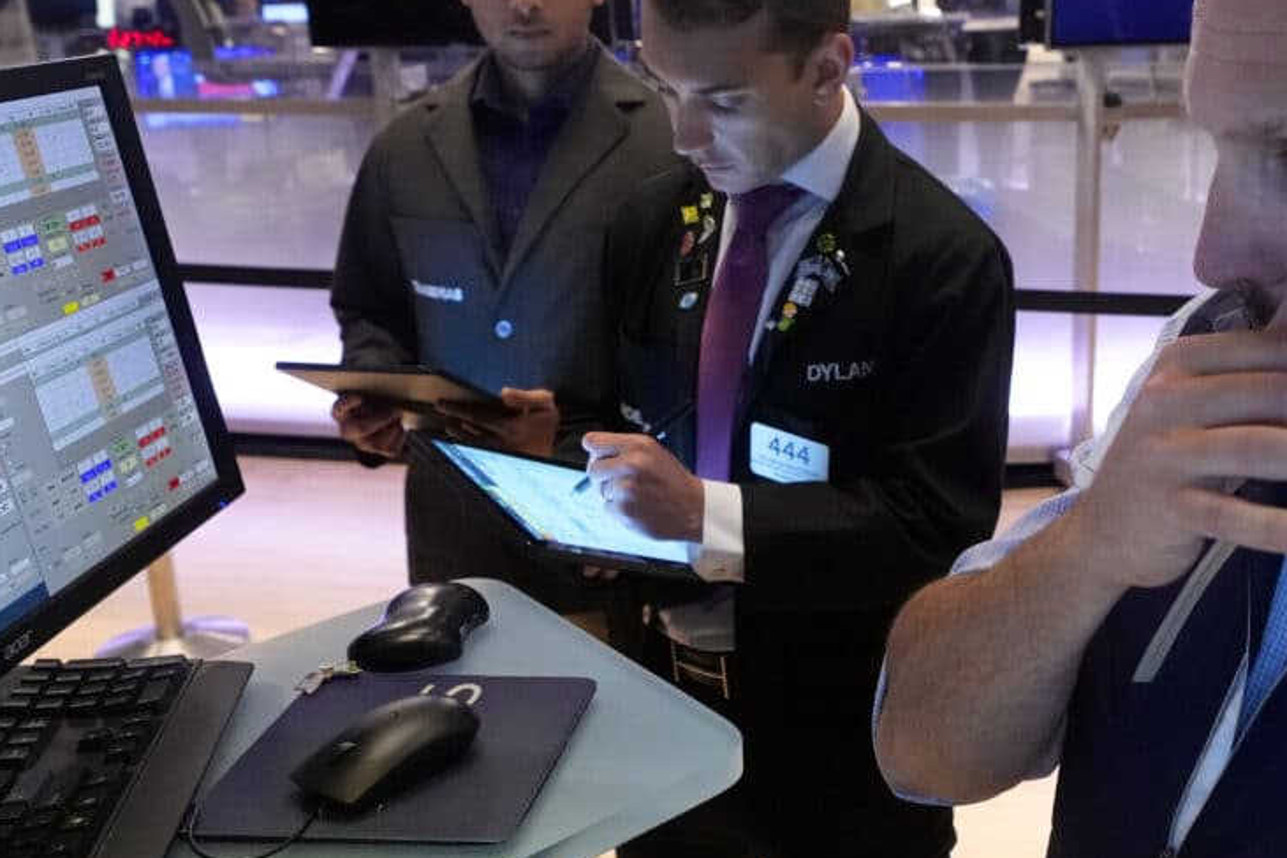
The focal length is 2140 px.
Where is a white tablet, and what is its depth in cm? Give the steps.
Position in the image: (558, 510)
Opposite edges: (414, 434), (696, 578)
Size in the image = sqrt((696 - 414)^2 + (578 - 434)^2) = 317 px
True size ≈ 42.3 cm
Distance from the camera = focal length * true size / size in the image = 2140 * 42.3 / 317 = 285.6 cm
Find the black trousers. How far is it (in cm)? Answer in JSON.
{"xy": [808, 853], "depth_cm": 297.4}
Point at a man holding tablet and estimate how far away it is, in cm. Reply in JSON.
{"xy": [793, 451], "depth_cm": 289.6}
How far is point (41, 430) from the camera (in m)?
2.21
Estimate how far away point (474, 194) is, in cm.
360.7
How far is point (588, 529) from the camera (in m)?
2.87
